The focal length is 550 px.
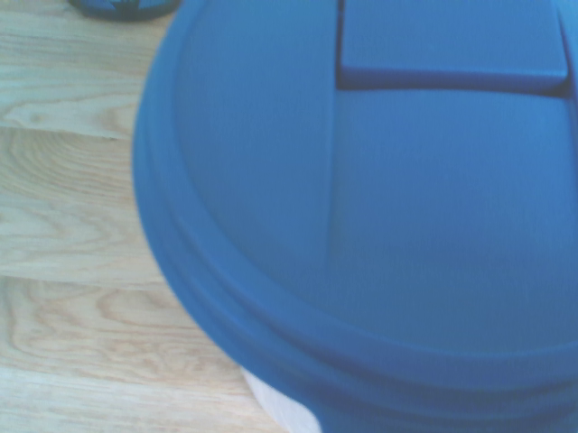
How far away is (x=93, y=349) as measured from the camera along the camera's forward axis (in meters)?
0.29

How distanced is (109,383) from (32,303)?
64mm

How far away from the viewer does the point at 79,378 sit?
286mm

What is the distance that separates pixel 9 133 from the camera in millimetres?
355

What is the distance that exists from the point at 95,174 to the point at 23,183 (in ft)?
0.14

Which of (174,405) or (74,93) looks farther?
(74,93)

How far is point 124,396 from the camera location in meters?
0.28

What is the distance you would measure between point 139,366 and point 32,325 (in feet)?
0.21

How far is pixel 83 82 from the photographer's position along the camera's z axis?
1.227 ft

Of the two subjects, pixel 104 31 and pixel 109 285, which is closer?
pixel 109 285

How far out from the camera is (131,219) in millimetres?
328

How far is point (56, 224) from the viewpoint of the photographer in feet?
1.07

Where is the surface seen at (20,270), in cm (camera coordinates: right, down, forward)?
(-15.3, 3.3, 31.3)

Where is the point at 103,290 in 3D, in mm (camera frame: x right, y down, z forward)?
(-104, 44, 308)

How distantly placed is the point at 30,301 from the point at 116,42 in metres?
0.19

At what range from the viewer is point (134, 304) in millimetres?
304

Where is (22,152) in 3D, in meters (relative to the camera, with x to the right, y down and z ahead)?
(-0.169, -0.038, 0.348)

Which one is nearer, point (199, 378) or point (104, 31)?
point (199, 378)

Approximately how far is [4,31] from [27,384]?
25.3 cm

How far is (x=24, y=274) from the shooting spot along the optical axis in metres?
0.31

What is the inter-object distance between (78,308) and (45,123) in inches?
5.16
